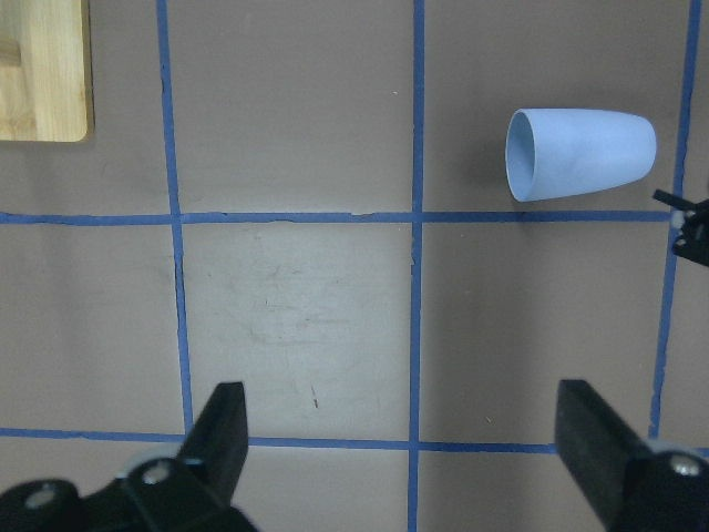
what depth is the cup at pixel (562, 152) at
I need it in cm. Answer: Estimated at 41.2cm.
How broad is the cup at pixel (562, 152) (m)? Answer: 0.070m, roughly.
